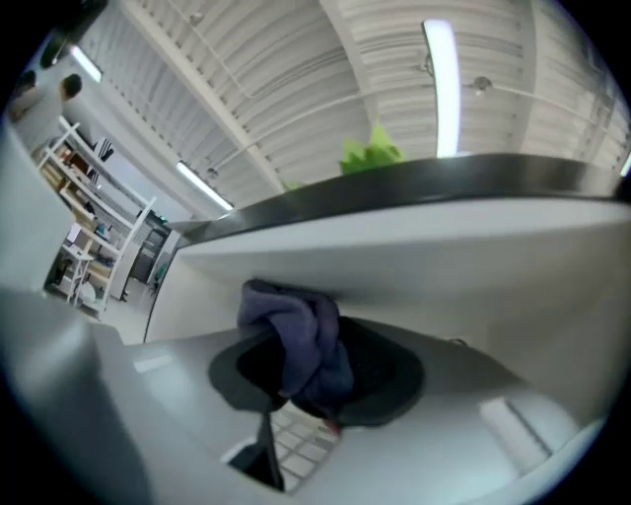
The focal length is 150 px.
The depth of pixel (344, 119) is 125.2 cm.
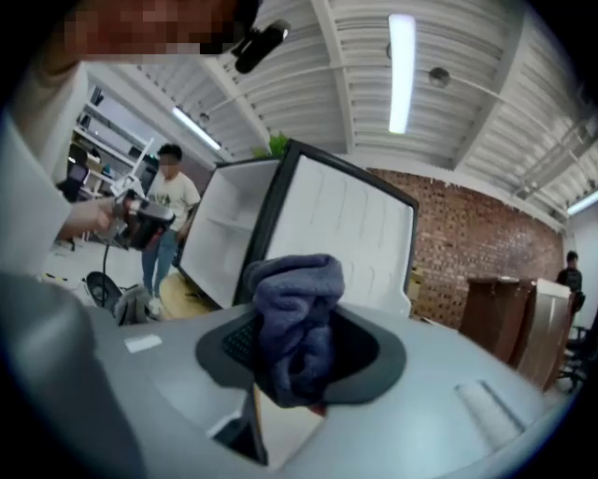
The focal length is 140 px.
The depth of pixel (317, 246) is 26.5 cm.
